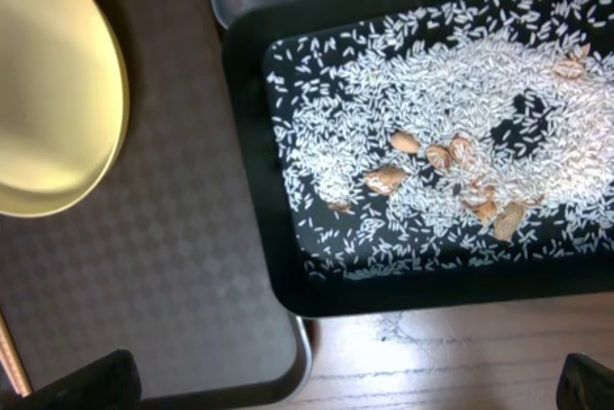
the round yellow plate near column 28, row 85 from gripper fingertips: 342 mm
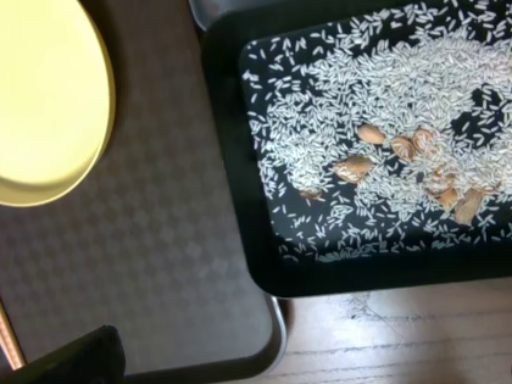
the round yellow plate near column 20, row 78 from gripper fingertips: 343 mm
